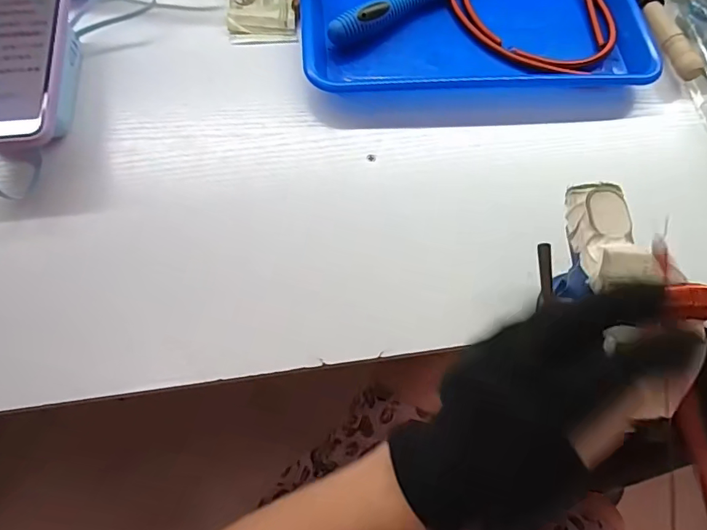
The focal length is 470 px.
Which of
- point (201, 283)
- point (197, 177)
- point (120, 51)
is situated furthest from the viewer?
point (201, 283)

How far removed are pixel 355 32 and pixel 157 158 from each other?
20.7cm

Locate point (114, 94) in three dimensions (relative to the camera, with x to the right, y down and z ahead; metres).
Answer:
(-0.215, -0.157, 0.437)

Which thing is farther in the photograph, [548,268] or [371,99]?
[371,99]

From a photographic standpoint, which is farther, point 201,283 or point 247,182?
point 201,283

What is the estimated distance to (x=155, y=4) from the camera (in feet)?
1.485

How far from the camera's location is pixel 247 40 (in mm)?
453

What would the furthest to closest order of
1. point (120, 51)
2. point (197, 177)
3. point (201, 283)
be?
point (201, 283)
point (120, 51)
point (197, 177)

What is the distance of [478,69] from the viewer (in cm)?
43.9

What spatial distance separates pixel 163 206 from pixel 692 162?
0.479 metres

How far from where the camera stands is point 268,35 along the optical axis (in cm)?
45.3

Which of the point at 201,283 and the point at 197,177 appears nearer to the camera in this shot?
the point at 197,177

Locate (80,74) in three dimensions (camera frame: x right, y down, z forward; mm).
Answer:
(-243, -173, 434)

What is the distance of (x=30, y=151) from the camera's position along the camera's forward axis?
15.86 inches

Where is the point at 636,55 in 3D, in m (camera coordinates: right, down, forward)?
(0.275, -0.205, 0.426)

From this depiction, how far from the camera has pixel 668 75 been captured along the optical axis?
450mm

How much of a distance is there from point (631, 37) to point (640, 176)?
0.480 feet

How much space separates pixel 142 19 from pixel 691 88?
539mm

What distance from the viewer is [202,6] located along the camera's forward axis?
0.464 meters

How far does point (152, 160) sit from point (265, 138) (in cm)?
9.4

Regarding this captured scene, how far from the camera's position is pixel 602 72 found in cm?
43.5

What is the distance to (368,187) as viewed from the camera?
410 mm

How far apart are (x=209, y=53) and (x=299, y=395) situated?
0.945 m
